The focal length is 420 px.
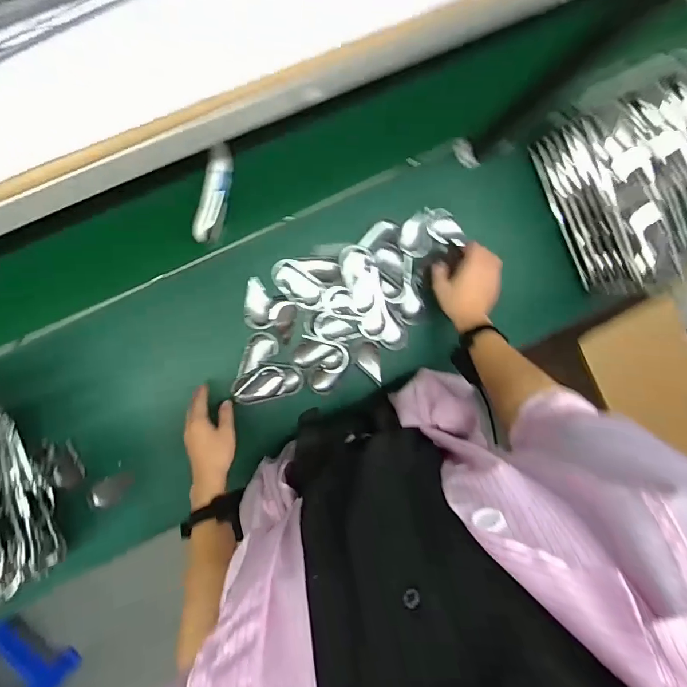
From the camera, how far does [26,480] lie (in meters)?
0.588

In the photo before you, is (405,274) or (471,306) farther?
(405,274)

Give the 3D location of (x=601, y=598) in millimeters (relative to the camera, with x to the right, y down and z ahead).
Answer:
(119, 117, 192)

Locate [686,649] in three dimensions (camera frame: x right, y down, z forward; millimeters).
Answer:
(138, 123, 168)

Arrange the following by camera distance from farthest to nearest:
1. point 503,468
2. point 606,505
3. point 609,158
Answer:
1. point 609,158
2. point 503,468
3. point 606,505

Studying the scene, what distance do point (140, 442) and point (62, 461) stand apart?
13.0cm

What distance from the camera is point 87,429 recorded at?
0.746m

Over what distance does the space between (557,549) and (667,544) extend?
5.1 centimetres

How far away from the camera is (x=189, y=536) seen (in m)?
0.543

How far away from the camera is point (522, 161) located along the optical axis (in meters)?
0.792

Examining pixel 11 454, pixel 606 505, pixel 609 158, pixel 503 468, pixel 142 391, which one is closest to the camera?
pixel 606 505

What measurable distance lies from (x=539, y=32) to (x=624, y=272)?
43.2 cm

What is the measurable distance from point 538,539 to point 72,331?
786 millimetres

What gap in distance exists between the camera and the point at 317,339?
2.398 ft

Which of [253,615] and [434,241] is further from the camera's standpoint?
[434,241]

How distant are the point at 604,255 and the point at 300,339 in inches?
22.55

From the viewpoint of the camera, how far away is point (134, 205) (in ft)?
2.473

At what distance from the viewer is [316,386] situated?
0.745 meters

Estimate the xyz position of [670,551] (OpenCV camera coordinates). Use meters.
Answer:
(0.160, 0.102, 0.205)

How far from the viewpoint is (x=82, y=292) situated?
0.746 m

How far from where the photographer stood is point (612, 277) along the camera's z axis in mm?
774

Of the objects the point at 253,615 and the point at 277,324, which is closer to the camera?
the point at 253,615

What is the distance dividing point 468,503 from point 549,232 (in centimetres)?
72.5
